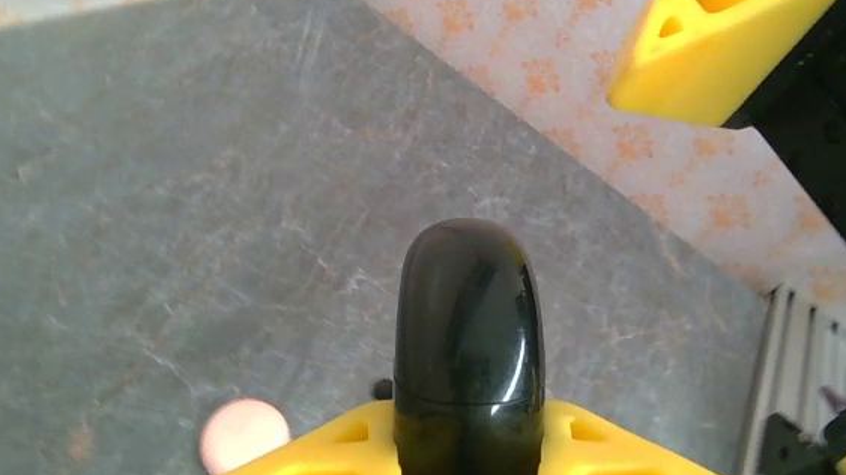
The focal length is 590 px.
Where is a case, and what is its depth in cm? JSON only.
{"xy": [469, 384], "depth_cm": 7.0}
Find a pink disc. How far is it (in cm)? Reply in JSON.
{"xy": [242, 438], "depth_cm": 33.2}
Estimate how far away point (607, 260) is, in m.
0.607
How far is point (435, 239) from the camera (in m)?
0.084
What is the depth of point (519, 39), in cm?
74.4
